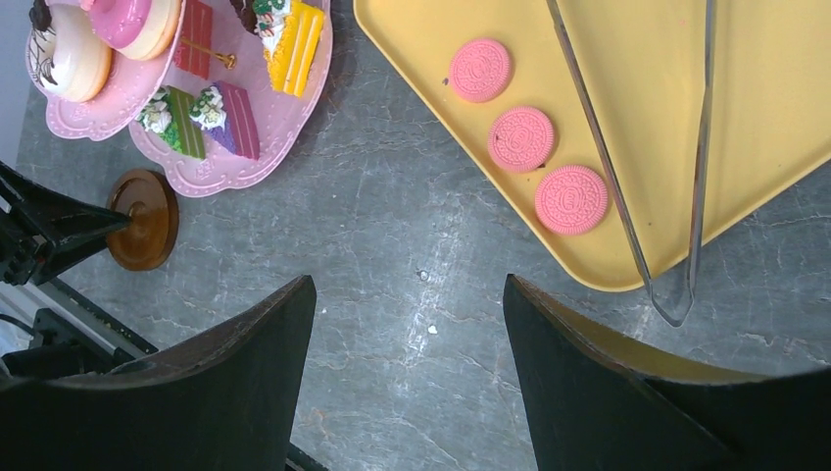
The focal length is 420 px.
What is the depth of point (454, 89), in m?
0.308
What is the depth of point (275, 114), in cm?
37.7
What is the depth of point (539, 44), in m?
0.283
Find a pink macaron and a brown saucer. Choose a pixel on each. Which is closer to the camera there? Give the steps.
Pink macaron: at (572, 196), depth: about 26.7 cm
Brown saucer: at (142, 196), depth: about 44.5 cm
Compare the depths: 26.7 < 44.5
Closer: pink macaron
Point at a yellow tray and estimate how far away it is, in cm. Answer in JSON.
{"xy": [639, 38], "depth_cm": 25.9}
